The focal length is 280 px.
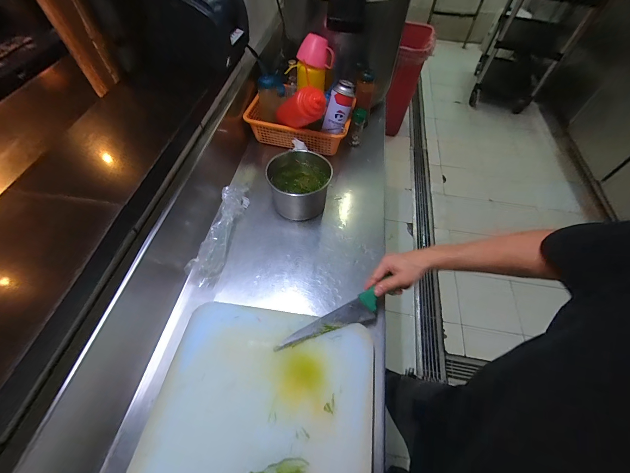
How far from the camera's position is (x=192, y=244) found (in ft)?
2.086

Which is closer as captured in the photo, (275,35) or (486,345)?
(275,35)

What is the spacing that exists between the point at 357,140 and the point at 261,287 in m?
0.551

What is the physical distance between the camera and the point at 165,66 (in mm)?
680

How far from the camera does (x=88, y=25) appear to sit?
0.646 metres

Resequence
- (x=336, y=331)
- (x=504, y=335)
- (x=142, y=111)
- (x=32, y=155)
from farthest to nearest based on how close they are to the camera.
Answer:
(x=504, y=335) → (x=142, y=111) → (x=32, y=155) → (x=336, y=331)

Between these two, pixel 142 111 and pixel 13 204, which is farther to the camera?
pixel 142 111

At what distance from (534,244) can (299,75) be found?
0.671 m

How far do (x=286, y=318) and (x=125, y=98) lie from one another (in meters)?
0.774

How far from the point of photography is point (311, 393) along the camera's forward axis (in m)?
0.455

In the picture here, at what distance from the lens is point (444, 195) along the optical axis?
184.5cm

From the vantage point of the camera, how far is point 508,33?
1.828 metres

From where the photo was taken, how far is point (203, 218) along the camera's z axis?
66.8cm

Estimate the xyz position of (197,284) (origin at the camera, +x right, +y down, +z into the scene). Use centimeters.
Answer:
(-24.8, 10.1, 58.3)

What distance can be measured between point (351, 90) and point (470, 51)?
220.0cm

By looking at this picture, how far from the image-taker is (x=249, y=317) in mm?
521

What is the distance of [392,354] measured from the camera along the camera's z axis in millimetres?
1327

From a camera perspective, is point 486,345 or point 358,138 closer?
point 358,138

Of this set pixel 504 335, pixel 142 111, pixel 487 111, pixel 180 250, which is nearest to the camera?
pixel 180 250

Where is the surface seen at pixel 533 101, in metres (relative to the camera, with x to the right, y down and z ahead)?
(1.563, -0.965, 1.983)

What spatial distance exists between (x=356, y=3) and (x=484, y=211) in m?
1.549

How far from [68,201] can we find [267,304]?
57.8 cm

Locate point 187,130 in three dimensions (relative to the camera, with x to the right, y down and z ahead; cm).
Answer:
(-38.1, -31.6, 82.8)
